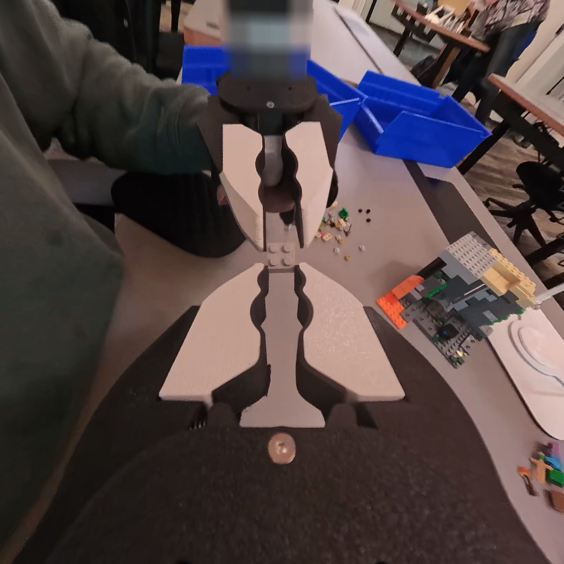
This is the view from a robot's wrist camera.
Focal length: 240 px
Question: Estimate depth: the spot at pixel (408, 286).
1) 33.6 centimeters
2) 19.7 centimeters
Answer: 1

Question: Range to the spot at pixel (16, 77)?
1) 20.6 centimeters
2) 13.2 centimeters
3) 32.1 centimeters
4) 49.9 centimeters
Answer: 1

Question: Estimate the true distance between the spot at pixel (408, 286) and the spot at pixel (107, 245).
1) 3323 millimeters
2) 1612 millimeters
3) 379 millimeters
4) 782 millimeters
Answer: 3

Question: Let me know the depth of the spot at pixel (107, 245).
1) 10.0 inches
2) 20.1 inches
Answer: 1

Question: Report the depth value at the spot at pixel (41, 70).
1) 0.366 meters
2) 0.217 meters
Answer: 2

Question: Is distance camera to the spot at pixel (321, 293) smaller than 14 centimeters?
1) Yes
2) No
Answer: 1

